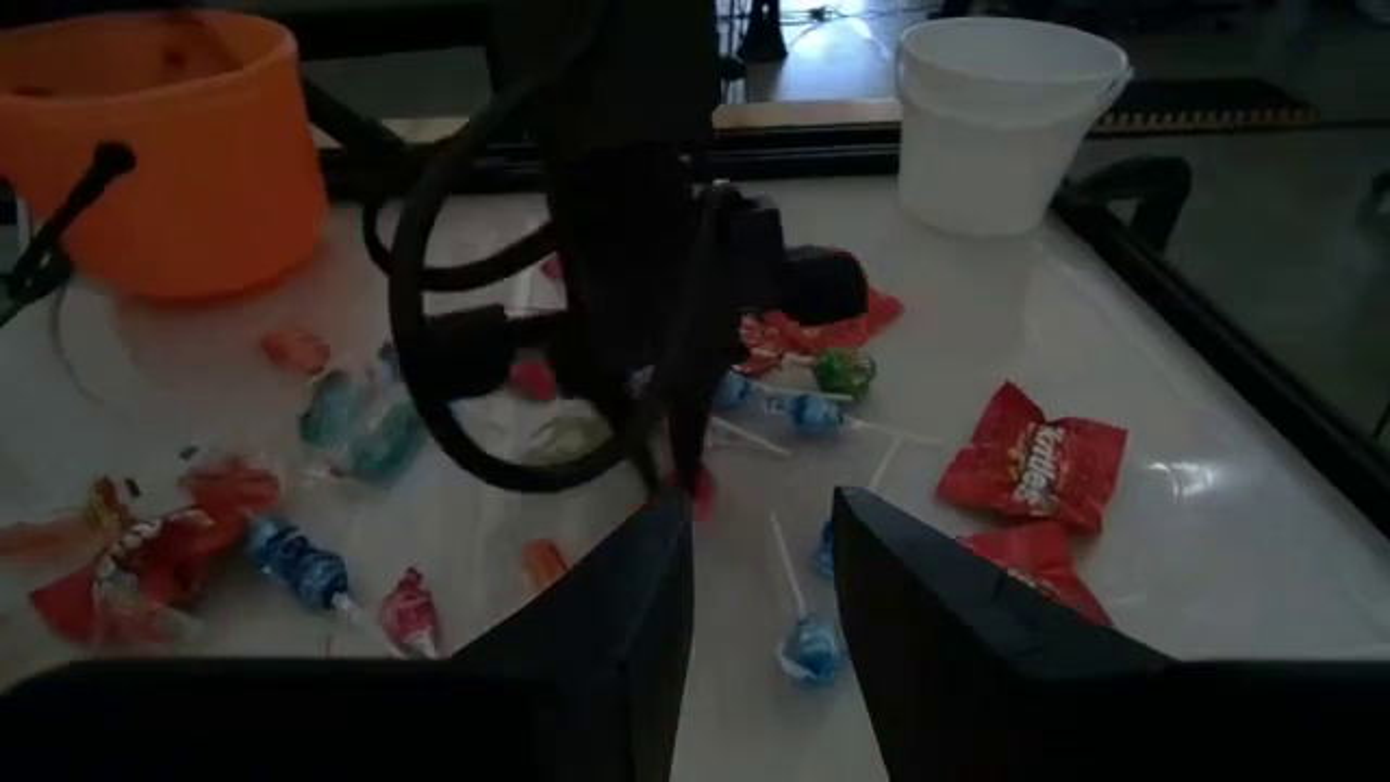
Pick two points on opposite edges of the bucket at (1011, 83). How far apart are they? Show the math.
Actual span ≈ 12.1 cm
Opposite edges: (902, 127), (1089, 127)
Span in pixels = 1089 − 902 = 187 px
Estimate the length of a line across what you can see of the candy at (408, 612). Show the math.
Actual span ≈ 2.1 cm
Opposite edges: (378, 614), (435, 612)
Span in pixels = √((435 − 378)² + (614 − 612)²) = 57 px
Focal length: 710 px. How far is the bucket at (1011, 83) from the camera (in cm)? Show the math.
Distance from the camera = focal length × actual span ÷ span in pixels = 710 × 12.1 ÷ 187 = 45.9 cm
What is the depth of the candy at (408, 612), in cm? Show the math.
Distance from the camera = focal length × actual span ÷ span in pixels = 710 × 2.1 ÷ 57 = 26.2 cm
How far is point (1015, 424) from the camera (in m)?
0.349
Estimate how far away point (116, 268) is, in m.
0.415
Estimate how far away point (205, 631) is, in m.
0.278
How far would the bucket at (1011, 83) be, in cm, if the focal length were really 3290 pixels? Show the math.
Distance from the camera = focal length × actual span ÷ span in pixels = 3290 × 12.1 ÷ 187 = 212.9 cm
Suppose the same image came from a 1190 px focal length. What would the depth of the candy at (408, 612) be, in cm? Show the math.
Distance from the camera = focal length × actual span ÷ span in pixels = 1190 × 2.1 ÷ 57 = 43.8 cm
